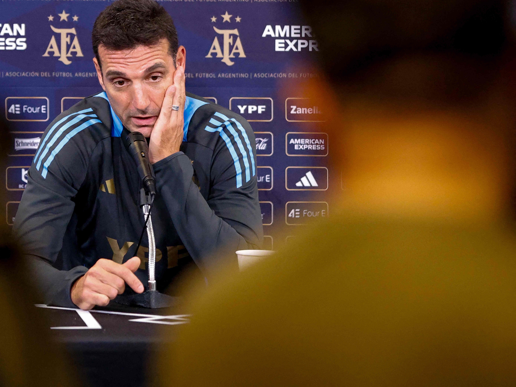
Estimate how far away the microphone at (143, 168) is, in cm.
1194.1
